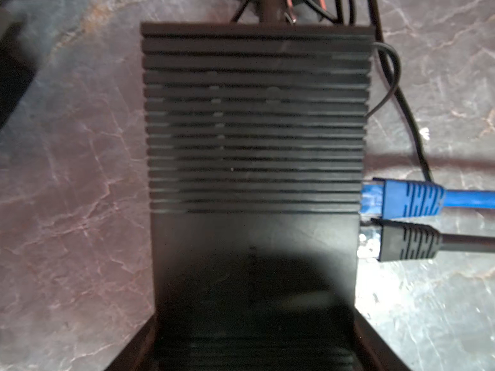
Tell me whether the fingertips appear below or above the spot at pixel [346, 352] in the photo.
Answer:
Above
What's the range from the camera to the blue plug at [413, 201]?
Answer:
8.8cm
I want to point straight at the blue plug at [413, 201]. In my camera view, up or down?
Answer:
Up
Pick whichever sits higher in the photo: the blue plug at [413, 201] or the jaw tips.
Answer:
The blue plug at [413, 201]
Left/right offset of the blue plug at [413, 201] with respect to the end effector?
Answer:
6.6cm to the right
